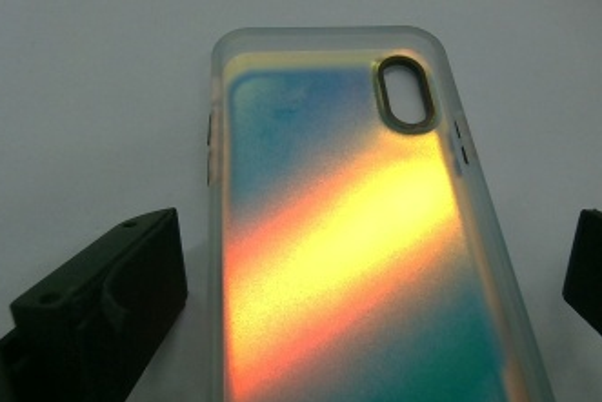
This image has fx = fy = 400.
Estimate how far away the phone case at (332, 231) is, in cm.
11.2
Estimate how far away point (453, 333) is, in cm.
9.9
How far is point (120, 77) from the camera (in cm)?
12.5
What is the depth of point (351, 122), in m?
0.126
